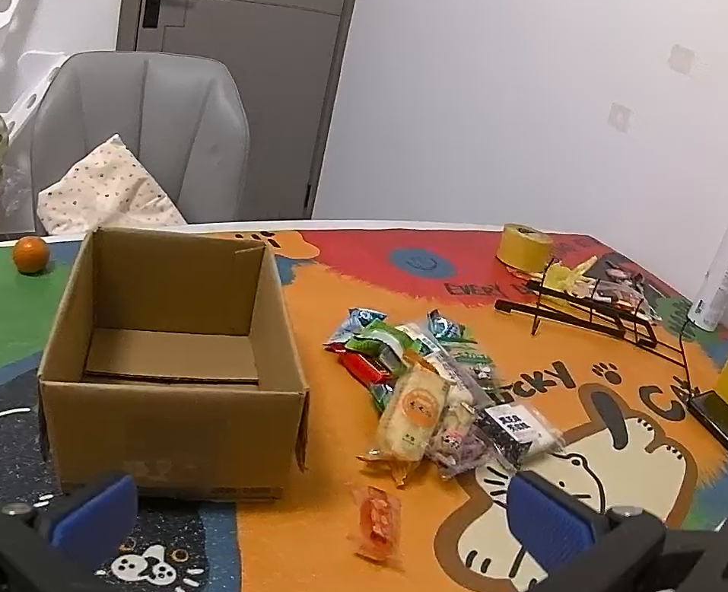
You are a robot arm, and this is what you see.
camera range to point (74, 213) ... 40 inches
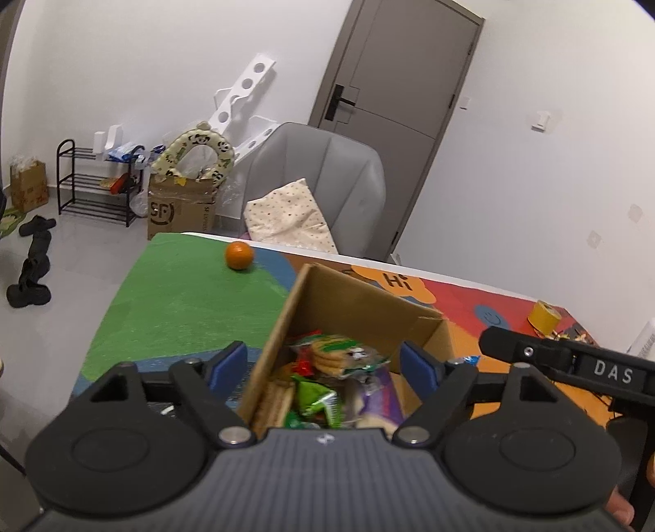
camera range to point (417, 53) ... 59 inches
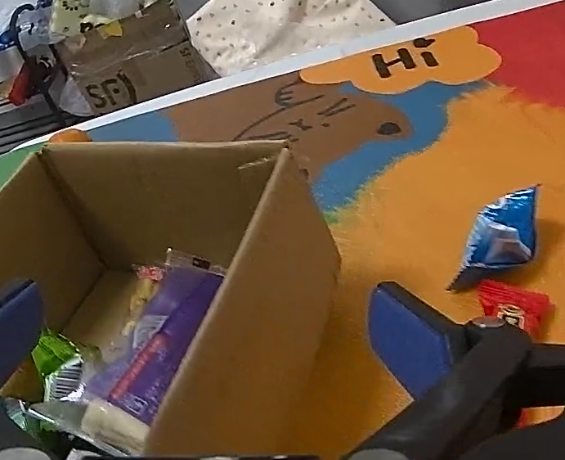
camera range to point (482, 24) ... 19 inches
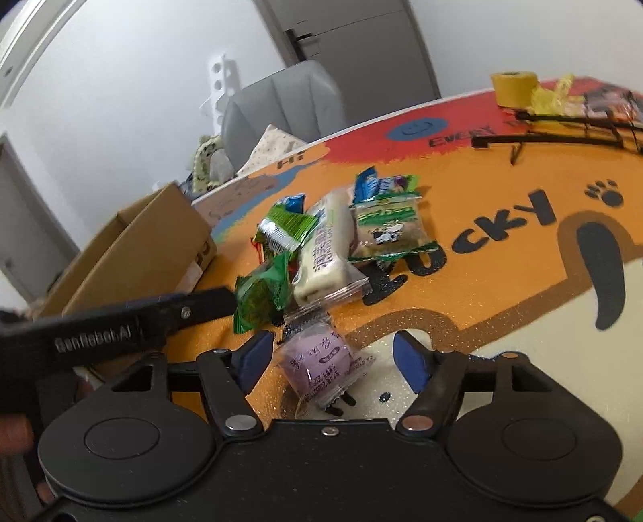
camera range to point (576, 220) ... 7 inches
